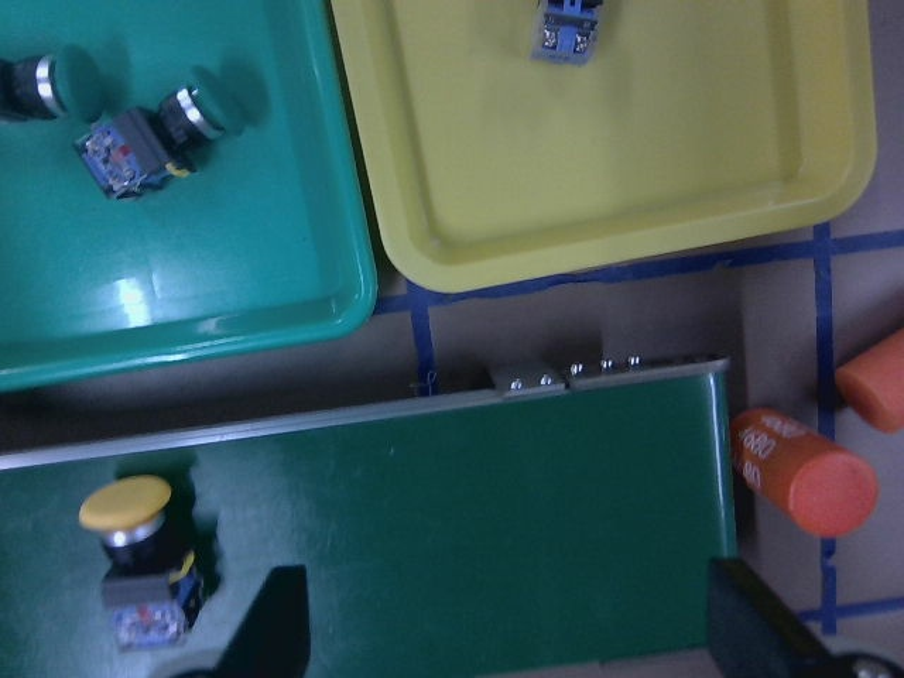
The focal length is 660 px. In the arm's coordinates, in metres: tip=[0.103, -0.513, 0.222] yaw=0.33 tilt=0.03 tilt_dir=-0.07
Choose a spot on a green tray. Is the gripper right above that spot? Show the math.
Green tray: at (246, 257)
Where the gripper would land: (472, 418)
Error right in the picture ≈ -0.122 m
Error up in the picture ≈ 0.081 m
Picture right, in the arm's axes = (cos(yaw), sin(yaw)) = (cos(0.33), sin(0.33)) = (0.946, 0.324)
Picture up, in the arm's axes = (-sin(yaw), cos(yaw)) = (-0.324, 0.946)
Move = error right × picture right + error up × picture up = -0.122 × (0.946, 0.324) + 0.081 × (-0.324, 0.946) = (-0.142, 0.037) m
Goal = tip + move = (0.103, -0.513) + (-0.142, 0.037) = (-0.039, -0.476) m
Length of the move = √((-0.142)² + 0.037²) = 0.147 m
Lined up (within 0.02 m)? 0.147 ≥ 0.02, so no
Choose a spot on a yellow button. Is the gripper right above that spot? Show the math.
Yellow button: at (130, 502)
Where the gripper would land: (472, 418)
Error right in the picture ≈ -0.163 m
Error up in the picture ≈ -0.033 m
Picture right, in the arm's axes = (cos(yaw), sin(yaw)) = (cos(0.33), sin(0.33)) = (0.946, 0.324)
Picture up, in the arm's axes = (-sin(yaw), cos(yaw)) = (-0.324, 0.946)
Move = error right × picture right + error up × picture up = -0.163 × (0.946, 0.324) + (-0.033) × (-0.324, 0.946) = (-0.144, -0.084) m
Goal = tip + move = (0.103, -0.513) + (-0.144, -0.084) = (-0.041, -0.597) m
Length of the move = √((-0.144)² + (-0.084)²) = 0.167 m
Lined up (within 0.02 m)? 0.167 ≥ 0.02, so no
